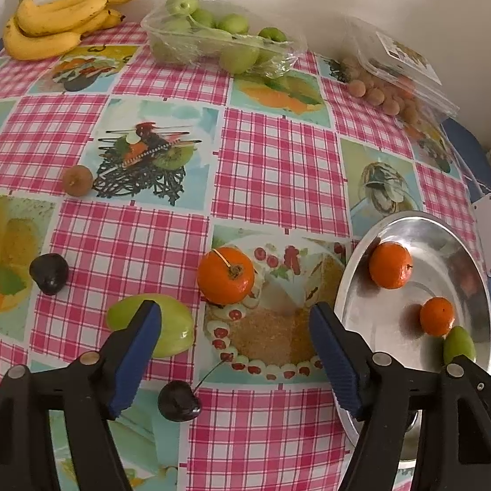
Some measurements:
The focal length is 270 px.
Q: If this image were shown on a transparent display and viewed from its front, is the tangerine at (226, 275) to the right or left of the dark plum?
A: right
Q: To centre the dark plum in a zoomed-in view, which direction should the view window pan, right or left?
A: left
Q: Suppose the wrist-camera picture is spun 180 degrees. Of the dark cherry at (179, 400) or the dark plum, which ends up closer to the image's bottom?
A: the dark plum
